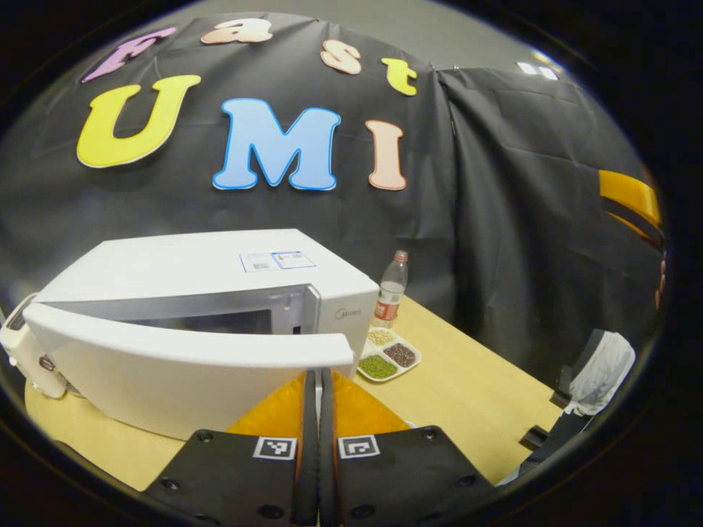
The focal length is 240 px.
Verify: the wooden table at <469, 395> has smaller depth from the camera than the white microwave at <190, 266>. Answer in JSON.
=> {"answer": false}
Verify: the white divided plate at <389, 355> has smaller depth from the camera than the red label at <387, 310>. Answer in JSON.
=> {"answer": true}
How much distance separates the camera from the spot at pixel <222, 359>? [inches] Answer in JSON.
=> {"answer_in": 4.5}
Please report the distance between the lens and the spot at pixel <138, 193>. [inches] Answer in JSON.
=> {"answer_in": 14.0}
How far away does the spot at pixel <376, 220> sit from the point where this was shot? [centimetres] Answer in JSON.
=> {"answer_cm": 78.9}
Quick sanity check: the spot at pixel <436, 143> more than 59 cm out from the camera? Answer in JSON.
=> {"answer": true}
